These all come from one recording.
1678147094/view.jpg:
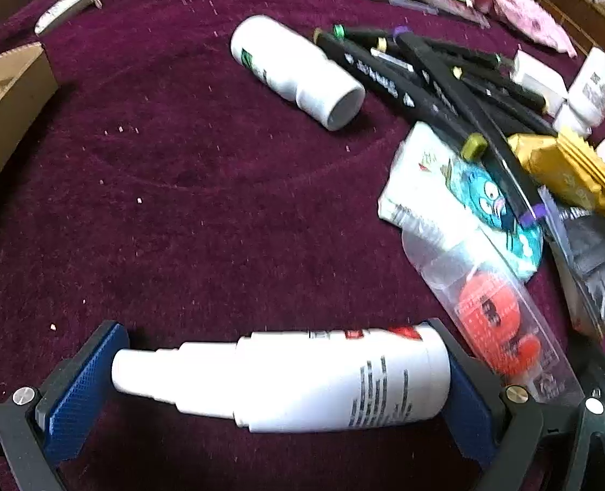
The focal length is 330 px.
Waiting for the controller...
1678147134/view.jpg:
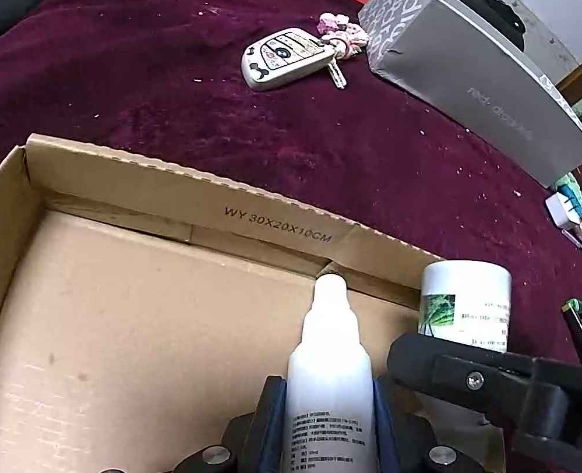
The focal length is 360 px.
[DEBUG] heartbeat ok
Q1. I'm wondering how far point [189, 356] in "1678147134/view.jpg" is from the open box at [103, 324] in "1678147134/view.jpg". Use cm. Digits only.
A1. 3.3

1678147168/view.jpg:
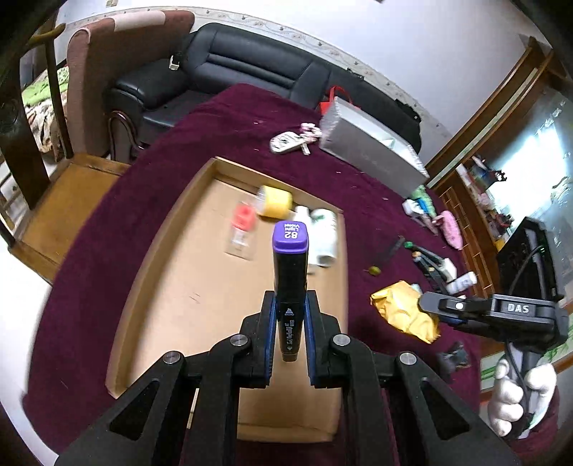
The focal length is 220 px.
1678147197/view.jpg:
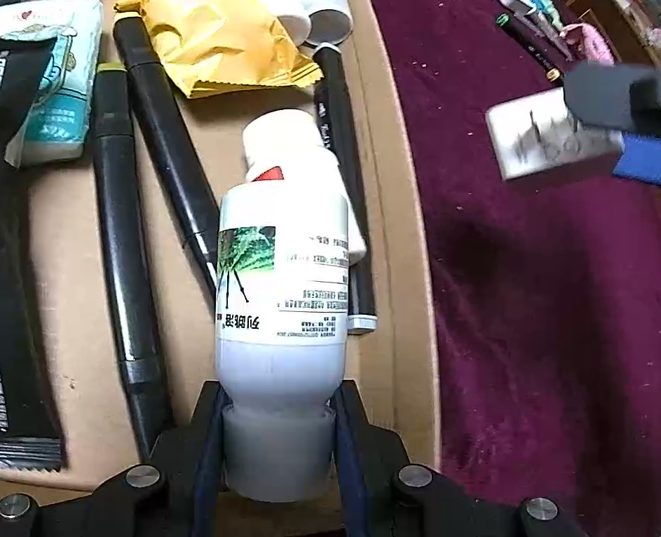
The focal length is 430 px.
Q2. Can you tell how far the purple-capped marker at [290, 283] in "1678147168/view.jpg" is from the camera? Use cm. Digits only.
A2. 8.9

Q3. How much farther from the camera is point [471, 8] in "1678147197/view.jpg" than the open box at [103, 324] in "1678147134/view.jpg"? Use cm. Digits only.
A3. 25.7

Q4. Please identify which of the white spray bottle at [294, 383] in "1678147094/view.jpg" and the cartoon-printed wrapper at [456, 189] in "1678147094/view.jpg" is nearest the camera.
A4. white spray bottle

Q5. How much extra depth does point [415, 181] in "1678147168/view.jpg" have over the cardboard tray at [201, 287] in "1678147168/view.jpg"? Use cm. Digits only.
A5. 27.7

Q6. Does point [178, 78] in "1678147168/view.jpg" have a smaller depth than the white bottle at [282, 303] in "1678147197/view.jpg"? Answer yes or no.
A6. no

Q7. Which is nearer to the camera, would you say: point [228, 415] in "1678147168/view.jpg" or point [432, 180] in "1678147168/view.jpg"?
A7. point [228, 415] in "1678147168/view.jpg"

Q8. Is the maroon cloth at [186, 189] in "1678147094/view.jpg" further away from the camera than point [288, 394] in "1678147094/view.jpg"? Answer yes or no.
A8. yes

